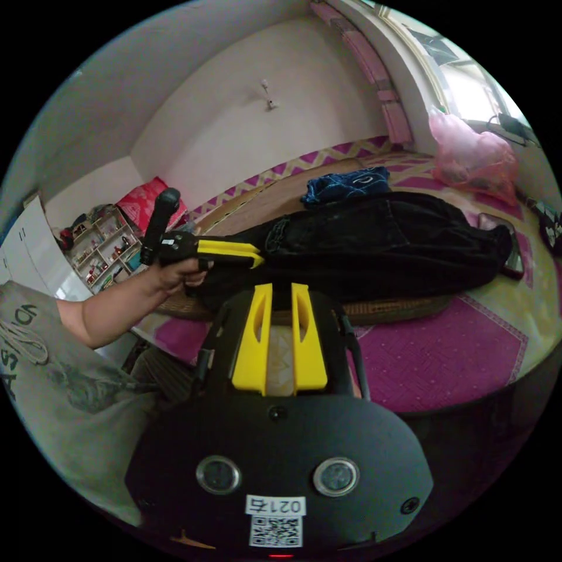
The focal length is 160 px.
> Using depth, how far is the spot at 261,177 from the spot at 201,164?
A: 1.91 m
B: 1.12 m
B
> Using depth, how far is the spot at 195,205 from the spot at 401,181?
A: 3.24 m
B: 1.69 m
C: 6.22 m
D: 0.88 m
A
> Using depth, how far is the spot at 158,163 from the spot at 211,198?
A: 0.70 m
B: 1.46 m
B
> At what distance from the camera does the spot at 261,177 appear?
A: 3.96 m
B: 7.24 m
C: 1.18 m
D: 2.16 m
D
